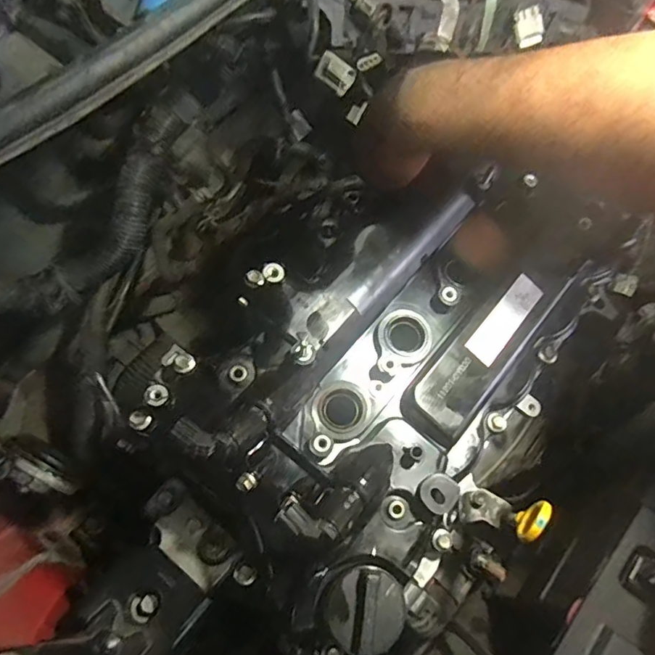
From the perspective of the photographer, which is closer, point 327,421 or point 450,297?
point 327,421

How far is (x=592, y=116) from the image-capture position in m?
0.268

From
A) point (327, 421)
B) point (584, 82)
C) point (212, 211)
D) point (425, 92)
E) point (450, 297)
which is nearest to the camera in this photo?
point (584, 82)

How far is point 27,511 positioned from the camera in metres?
0.481

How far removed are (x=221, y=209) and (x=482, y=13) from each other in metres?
0.365

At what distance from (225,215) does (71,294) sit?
24.3 centimetres

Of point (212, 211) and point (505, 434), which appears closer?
point (505, 434)

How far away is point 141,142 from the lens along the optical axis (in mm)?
495

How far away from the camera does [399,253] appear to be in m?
0.416

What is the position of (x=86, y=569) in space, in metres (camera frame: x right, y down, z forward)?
(-0.226, 0.233, 0.469)

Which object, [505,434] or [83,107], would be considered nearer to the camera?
[83,107]

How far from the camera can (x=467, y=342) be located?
38.8 centimetres

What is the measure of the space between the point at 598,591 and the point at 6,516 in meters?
0.517

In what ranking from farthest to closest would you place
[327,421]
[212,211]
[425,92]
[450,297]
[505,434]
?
1. [212,211]
2. [505,434]
3. [450,297]
4. [327,421]
5. [425,92]

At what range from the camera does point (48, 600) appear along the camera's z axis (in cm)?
40.9

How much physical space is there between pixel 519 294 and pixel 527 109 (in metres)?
0.160

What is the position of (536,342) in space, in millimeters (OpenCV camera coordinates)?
(182, 15, 421)

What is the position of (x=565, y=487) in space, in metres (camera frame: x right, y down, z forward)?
(0.295, 0.199, 0.579)

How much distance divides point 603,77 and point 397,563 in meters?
0.309

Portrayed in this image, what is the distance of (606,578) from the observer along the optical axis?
0.374m

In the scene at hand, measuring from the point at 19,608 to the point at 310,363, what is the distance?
0.301m

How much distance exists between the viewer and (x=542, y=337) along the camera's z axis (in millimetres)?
422

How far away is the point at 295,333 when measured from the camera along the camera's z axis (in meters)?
0.375
